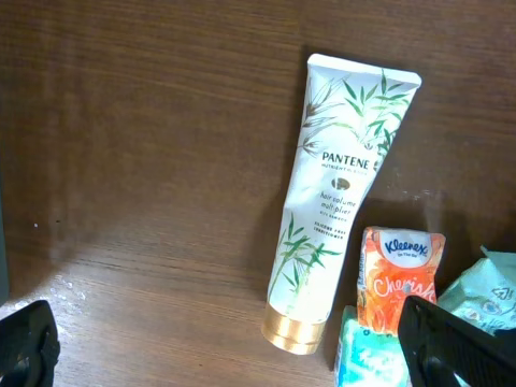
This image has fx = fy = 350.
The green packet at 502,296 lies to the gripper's right.
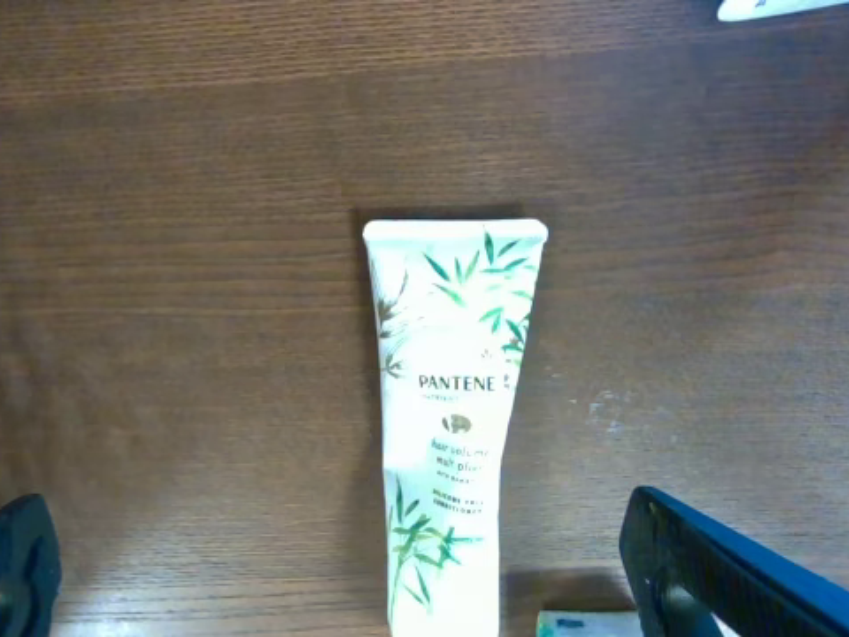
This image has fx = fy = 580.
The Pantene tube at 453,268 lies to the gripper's right.
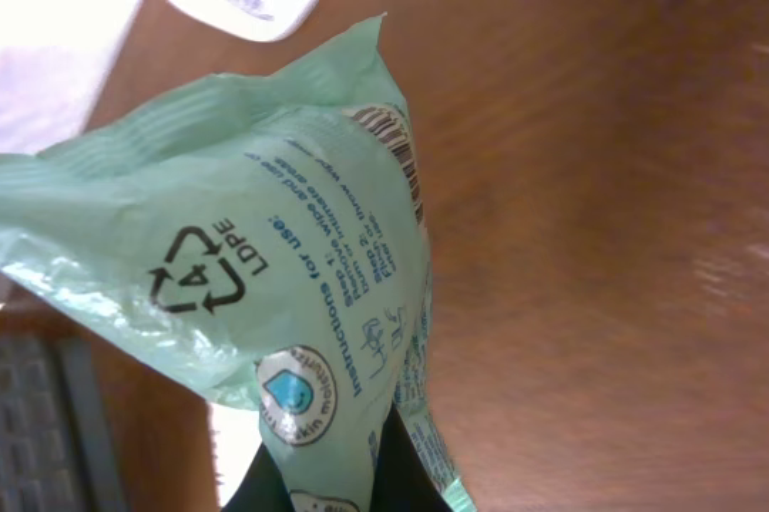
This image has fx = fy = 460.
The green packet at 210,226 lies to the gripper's left.
